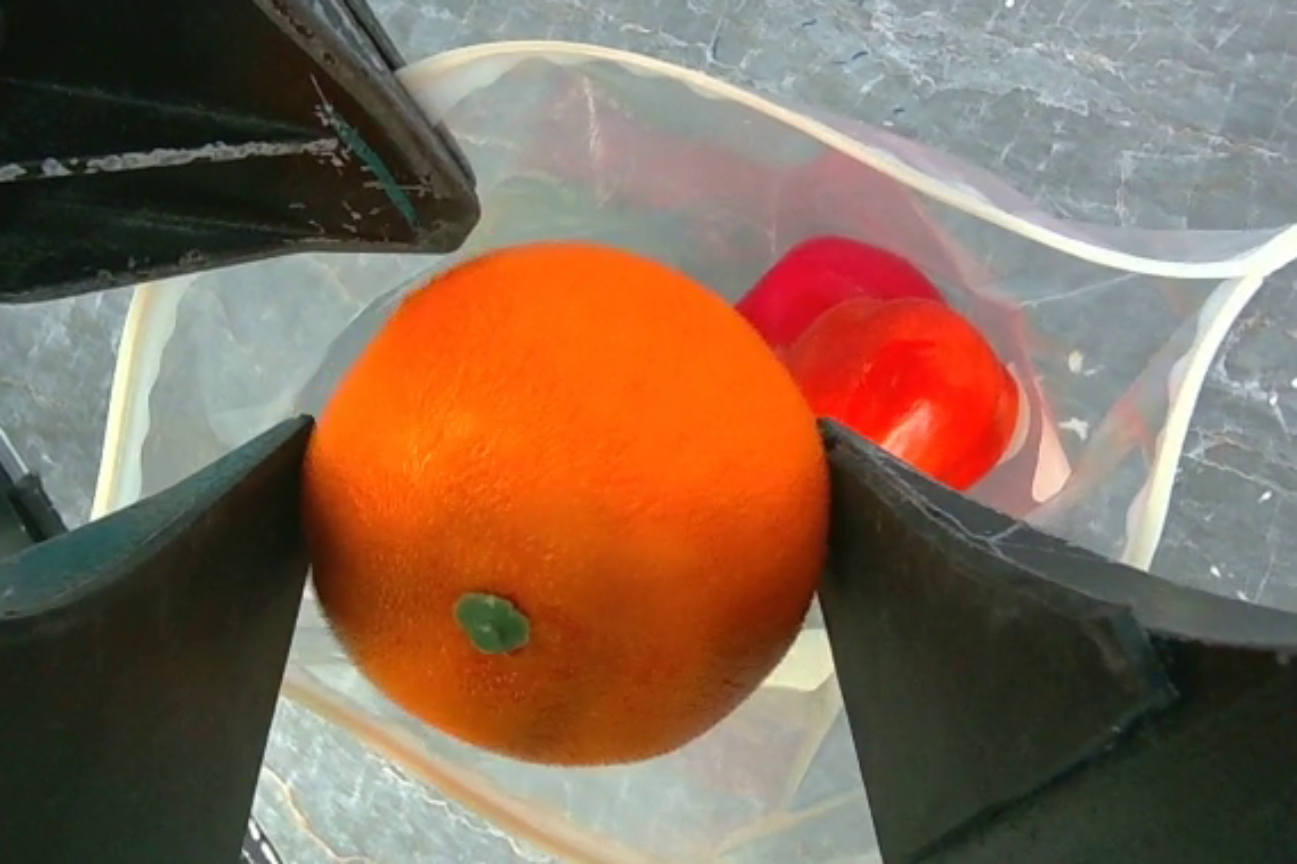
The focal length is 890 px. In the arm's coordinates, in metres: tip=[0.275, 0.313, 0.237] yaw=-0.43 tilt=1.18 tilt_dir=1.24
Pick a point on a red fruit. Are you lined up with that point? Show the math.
Red fruit: at (899, 381)
Where the gripper would land if lowered vertically: (556, 429)
Error right in the picture ≈ 0.066 m
Error up in the picture ≈ 0.025 m
Picture right, in the arm's axes = (cos(yaw), sin(yaw)) = (cos(-0.43), sin(-0.43)) = (0.909, -0.417)
Picture up, in the arm's axes = (-sin(yaw), cos(yaw)) = (0.417, 0.909)
Move = error right × picture right + error up × picture up = 0.066 × (0.909, -0.417) + 0.025 × (0.417, 0.909) = (0.070, -0.005) m
Target = tip + move = (0.275, 0.313) + (0.070, -0.005) = (0.345, 0.308) m
Distance to move = √(0.070² + (-0.005)²) = 0.070 m
Lined up (within 0.02 m)? 0.070 ≥ 0.02, so no
